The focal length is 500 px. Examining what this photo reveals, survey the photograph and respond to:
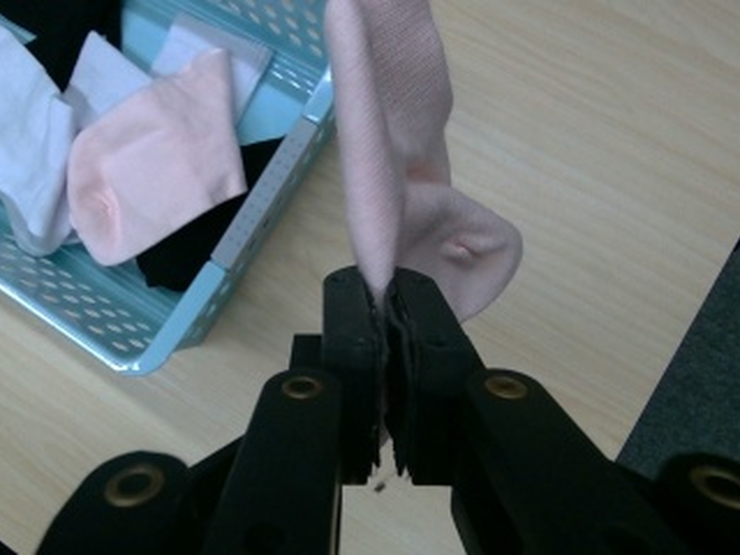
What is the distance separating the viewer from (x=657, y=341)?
299mm

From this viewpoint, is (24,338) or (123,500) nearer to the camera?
(123,500)

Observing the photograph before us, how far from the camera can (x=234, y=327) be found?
303 millimetres

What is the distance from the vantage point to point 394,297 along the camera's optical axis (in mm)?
106

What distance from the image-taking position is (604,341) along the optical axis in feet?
0.982

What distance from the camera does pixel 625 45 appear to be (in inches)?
12.50

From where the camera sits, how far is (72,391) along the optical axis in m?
0.302

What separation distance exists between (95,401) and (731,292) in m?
1.011

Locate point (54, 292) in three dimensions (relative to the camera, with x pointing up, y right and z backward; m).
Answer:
(-0.008, -0.166, -0.250)

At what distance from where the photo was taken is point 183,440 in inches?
11.71

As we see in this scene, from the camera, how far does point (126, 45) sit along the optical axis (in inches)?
12.72

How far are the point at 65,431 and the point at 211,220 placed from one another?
163 millimetres

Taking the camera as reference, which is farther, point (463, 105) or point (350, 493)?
point (463, 105)

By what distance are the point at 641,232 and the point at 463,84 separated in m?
0.138

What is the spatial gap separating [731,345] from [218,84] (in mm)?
971

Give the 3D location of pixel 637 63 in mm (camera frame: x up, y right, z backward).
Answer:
(129, 161, -316)

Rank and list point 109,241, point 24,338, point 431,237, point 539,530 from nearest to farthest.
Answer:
point 539,530 → point 431,237 → point 109,241 → point 24,338
